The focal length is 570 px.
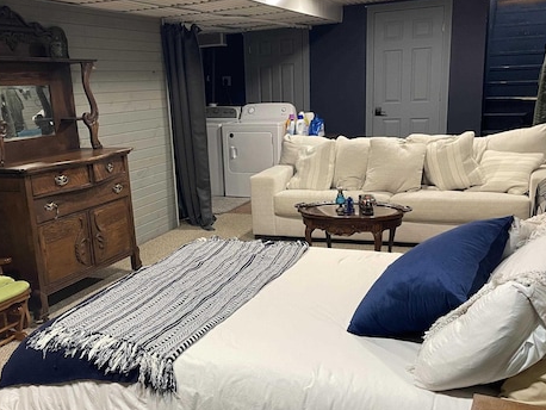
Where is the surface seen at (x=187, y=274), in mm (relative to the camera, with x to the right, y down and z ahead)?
(-362, 296, 2391)

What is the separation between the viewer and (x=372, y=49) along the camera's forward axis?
6.96 m

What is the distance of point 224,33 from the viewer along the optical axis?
745 centimetres

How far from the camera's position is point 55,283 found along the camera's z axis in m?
3.41

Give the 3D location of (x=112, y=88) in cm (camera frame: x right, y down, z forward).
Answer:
(-133, -97, 470)

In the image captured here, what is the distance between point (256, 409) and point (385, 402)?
348 millimetres

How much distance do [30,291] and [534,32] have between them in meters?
6.35

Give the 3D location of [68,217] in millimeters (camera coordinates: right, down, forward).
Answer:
(-1286, 78, 3506)

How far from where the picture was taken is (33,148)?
383 centimetres

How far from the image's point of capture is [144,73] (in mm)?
5105

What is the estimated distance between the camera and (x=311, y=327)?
1856 millimetres

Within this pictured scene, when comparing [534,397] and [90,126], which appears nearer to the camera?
[534,397]

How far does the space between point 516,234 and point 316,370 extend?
91cm

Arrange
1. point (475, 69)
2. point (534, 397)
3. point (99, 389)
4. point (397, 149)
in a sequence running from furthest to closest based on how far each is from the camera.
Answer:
point (475, 69) → point (397, 149) → point (99, 389) → point (534, 397)

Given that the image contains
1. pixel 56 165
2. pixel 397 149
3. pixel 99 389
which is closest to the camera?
pixel 99 389

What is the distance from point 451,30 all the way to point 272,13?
89.7 inches

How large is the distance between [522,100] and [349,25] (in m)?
2.17

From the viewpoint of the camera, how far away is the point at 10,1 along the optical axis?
3646 mm

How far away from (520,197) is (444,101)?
8.65 ft

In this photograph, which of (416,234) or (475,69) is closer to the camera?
(416,234)

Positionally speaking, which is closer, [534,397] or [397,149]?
[534,397]

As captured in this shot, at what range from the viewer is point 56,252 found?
3411mm

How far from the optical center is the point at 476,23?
645cm
